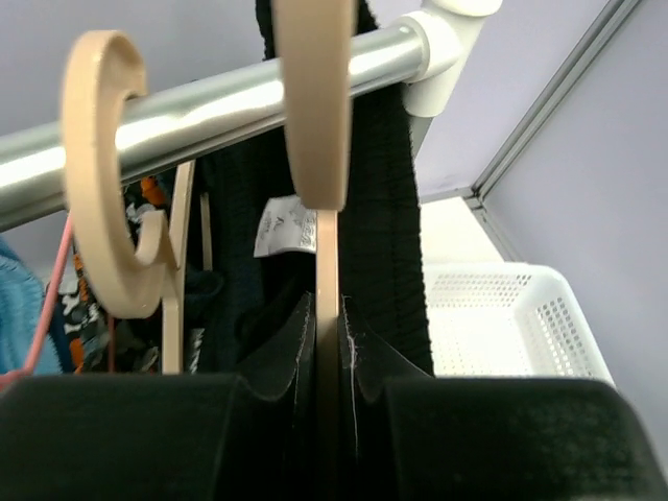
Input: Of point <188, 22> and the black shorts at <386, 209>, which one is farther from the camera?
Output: point <188, 22>
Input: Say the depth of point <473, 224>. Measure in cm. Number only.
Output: 80.7
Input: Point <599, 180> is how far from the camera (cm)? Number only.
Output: 65.7
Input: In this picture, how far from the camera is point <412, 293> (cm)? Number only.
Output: 18.0
